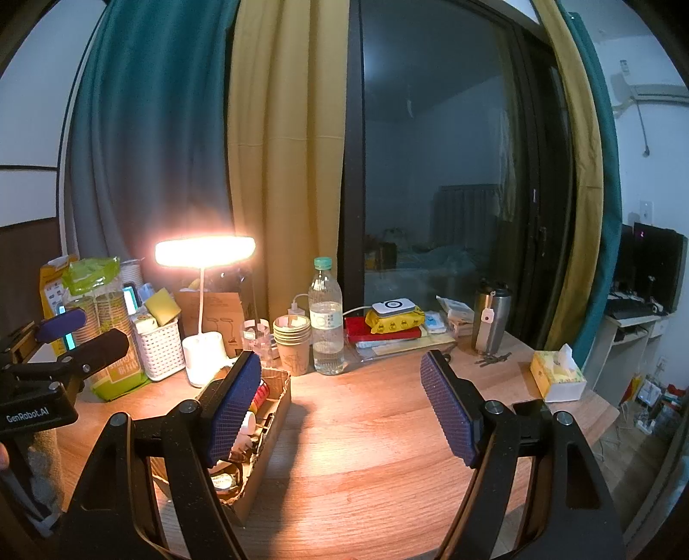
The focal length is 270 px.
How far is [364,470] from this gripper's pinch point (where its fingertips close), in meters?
0.269

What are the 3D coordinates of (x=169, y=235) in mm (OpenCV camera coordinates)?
(-431, -117, 561)

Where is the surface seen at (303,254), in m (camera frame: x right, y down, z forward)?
(-0.088, -0.066, 0.632)

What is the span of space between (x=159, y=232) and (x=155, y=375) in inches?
13.74

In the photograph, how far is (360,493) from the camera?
250 mm

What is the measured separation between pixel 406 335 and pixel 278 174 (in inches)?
18.79

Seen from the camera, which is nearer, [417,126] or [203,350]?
[203,350]

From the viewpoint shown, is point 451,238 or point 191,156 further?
point 451,238

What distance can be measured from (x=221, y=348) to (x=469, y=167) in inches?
39.68

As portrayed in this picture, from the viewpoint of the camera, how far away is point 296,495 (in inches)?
9.71

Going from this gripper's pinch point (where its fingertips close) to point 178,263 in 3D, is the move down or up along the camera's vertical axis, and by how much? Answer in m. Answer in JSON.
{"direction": "up", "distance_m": 0.063}

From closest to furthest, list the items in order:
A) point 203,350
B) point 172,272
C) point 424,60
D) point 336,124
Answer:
1. point 203,350
2. point 336,124
3. point 172,272
4. point 424,60

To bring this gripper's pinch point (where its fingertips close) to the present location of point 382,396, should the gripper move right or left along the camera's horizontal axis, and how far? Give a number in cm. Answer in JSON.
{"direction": "right", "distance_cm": 7.5}

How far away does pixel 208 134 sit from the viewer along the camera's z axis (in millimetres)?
453

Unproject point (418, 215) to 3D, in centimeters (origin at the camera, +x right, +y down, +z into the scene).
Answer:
(25.0, -21.5, 81.2)

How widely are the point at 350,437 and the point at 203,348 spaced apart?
0.333m

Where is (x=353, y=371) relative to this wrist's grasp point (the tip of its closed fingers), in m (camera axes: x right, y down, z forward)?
(0.026, 0.148, 0.396)

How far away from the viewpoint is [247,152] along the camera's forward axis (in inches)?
20.21

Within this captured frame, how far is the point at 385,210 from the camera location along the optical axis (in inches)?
29.75

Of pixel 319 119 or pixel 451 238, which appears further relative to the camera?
pixel 451 238

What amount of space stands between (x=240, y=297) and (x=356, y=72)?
2.179 feet

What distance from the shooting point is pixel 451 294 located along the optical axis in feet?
3.178

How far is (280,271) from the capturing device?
2.074 feet

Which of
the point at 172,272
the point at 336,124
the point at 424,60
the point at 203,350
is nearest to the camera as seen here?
the point at 203,350

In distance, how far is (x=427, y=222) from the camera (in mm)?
836

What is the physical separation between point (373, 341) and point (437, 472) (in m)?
0.362

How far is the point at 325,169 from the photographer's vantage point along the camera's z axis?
55.2 cm
